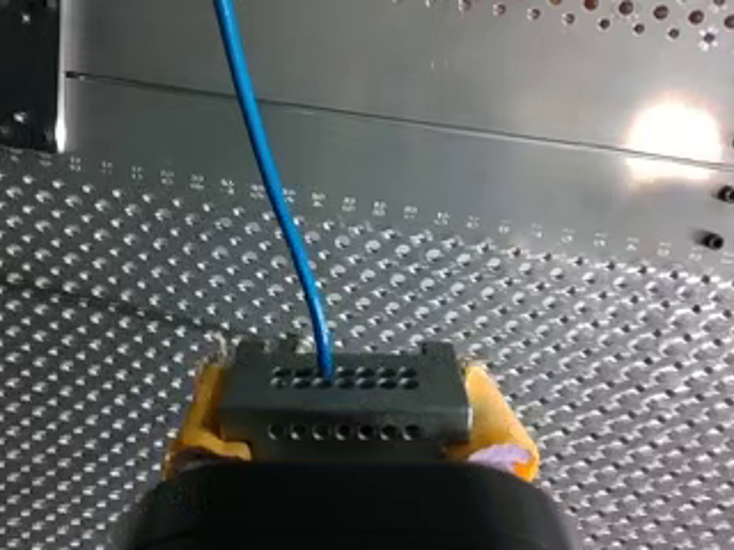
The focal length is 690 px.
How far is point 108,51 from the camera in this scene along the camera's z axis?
0.42 metres

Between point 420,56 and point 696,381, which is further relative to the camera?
point 696,381

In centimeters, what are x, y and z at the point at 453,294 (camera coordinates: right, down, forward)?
(5.7, 1.3, 45.8)

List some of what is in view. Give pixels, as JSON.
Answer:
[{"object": "dark connector", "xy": [345, 397]}]

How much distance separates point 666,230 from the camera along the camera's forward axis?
0.44 metres

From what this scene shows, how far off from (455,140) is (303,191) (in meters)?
0.10

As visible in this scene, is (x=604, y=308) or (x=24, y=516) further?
(x=24, y=516)

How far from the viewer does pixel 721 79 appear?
41.6 centimetres

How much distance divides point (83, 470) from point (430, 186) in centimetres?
33.1

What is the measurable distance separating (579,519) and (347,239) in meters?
0.26

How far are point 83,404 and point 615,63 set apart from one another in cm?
42.0

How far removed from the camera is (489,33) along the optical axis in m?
0.41

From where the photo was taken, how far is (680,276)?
44.9 cm

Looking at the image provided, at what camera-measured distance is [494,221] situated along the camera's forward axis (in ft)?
1.46

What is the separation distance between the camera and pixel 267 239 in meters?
0.45

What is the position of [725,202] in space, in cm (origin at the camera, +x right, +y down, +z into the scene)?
(21.8, -4.4, 43.5)

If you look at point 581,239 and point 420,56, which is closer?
point 420,56

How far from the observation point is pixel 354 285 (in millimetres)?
461
